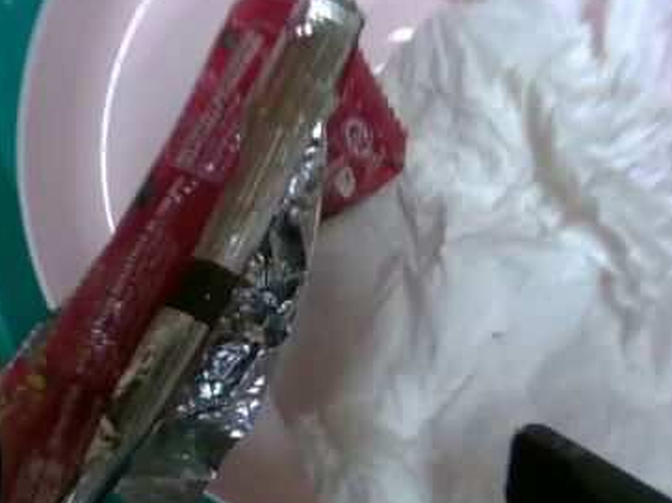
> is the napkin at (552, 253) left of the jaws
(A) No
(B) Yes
A
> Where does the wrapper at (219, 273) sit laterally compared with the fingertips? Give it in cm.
left 0.6 cm
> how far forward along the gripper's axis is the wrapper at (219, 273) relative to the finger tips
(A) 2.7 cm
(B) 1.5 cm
A
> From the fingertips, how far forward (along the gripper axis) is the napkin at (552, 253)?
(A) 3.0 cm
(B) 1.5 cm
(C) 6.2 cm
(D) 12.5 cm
C
